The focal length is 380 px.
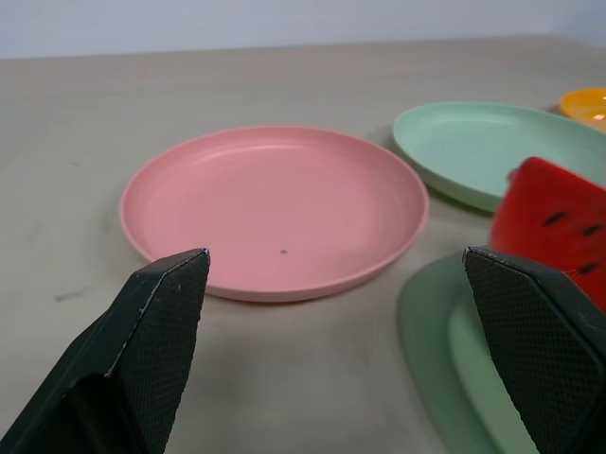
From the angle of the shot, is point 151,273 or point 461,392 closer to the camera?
point 151,273

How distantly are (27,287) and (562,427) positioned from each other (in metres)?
0.233

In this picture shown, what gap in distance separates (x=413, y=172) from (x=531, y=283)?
191mm

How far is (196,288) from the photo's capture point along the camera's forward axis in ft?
0.305

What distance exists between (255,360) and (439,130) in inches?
11.32

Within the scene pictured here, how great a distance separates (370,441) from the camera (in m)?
0.140

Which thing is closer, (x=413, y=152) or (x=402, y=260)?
(x=402, y=260)

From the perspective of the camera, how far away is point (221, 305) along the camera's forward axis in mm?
191

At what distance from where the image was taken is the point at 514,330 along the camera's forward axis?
7.9 centimetres

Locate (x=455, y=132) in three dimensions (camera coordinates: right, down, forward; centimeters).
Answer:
(14.6, -9.2, 35.6)

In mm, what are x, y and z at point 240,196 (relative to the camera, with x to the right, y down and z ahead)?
(-44, -23, 267)

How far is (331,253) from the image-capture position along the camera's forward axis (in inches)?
8.64

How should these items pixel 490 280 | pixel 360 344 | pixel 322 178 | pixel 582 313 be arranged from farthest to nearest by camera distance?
pixel 322 178 → pixel 360 344 → pixel 490 280 → pixel 582 313

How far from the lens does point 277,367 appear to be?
16.3 cm

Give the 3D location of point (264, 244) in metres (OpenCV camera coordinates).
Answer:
(-0.023, 0.010, 0.227)

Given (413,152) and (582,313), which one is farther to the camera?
(413,152)

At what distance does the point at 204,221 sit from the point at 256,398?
0.410 feet

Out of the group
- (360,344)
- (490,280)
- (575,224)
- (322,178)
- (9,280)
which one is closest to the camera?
(490,280)

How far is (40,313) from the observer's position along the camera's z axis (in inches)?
7.24

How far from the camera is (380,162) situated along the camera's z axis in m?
0.285

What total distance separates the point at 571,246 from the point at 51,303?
235 millimetres

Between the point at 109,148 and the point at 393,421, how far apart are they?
0.311 metres

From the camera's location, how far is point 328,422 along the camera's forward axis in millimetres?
145
